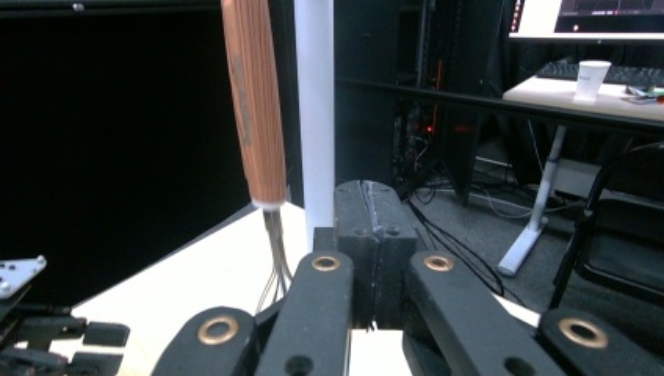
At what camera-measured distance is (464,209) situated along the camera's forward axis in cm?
182.6

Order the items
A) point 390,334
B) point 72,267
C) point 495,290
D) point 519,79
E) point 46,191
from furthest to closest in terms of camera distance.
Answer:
point 519,79 > point 495,290 > point 72,267 > point 46,191 > point 390,334

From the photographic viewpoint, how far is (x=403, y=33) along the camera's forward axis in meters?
1.939

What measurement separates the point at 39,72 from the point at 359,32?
3.799 feet

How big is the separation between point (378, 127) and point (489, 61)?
538mm

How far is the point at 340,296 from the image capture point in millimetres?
61

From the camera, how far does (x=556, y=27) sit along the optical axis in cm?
125.9

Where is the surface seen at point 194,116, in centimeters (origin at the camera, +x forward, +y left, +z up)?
(136.6, 54.9, 28.5)

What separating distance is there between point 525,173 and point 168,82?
73.43 inches

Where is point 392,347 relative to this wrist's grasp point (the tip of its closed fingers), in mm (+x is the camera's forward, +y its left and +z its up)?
(318, -68, -196)

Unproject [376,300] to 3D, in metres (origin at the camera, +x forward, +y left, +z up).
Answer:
(0.083, -0.011, -0.028)

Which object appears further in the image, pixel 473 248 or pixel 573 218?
pixel 573 218

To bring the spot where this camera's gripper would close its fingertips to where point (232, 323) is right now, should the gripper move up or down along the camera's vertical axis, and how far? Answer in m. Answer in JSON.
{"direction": "down", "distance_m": 0.016}

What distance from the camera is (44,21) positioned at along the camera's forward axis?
3.055ft

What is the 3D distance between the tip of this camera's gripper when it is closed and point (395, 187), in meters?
1.759

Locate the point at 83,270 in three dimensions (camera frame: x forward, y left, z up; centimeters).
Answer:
(120.9, 88.7, -29.6)

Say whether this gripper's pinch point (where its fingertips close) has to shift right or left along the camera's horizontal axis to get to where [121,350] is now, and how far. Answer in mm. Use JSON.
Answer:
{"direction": "left", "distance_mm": 284}

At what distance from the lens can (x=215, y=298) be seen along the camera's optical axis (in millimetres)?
516

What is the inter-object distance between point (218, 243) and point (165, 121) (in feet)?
2.758

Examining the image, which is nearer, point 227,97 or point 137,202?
point 137,202

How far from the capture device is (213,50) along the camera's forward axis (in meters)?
1.339

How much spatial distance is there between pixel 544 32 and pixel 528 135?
68.7 centimetres

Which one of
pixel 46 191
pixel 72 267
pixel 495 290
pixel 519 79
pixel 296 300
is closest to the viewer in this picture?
pixel 296 300

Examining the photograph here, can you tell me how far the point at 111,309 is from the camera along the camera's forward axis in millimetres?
504

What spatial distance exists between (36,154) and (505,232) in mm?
1850

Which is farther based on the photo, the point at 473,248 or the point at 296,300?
the point at 473,248

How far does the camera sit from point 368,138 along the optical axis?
1684 millimetres
